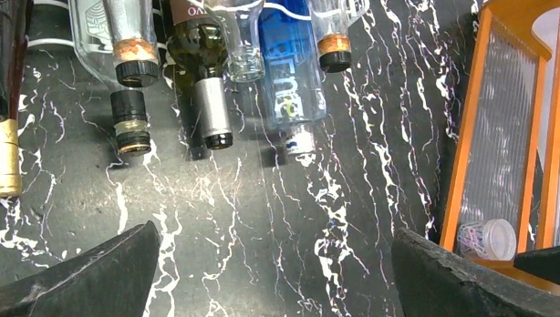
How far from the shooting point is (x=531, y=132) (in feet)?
2.41

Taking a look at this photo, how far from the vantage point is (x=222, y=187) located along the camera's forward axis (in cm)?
44.2

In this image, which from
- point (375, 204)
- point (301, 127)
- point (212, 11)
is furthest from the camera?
point (375, 204)

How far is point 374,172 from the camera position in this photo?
55.2cm

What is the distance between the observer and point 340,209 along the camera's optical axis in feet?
1.68

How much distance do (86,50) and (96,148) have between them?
95 millimetres

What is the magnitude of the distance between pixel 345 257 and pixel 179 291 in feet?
0.70

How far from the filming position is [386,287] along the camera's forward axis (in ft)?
1.72

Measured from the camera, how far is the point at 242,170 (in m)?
0.46

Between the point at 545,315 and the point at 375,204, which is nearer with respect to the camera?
the point at 545,315

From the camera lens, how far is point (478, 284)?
0.273ft

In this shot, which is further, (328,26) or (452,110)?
(452,110)

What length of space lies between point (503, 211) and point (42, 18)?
711mm

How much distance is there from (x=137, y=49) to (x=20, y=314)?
23.3 cm

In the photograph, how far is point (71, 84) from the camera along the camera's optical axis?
389 millimetres

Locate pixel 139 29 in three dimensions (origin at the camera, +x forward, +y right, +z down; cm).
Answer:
(28.0, -9.9, -9.0)

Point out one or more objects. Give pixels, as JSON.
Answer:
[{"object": "rack wire", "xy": [48, 2]}]

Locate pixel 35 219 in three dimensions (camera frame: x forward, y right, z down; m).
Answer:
(0.351, -0.222, 0.055)
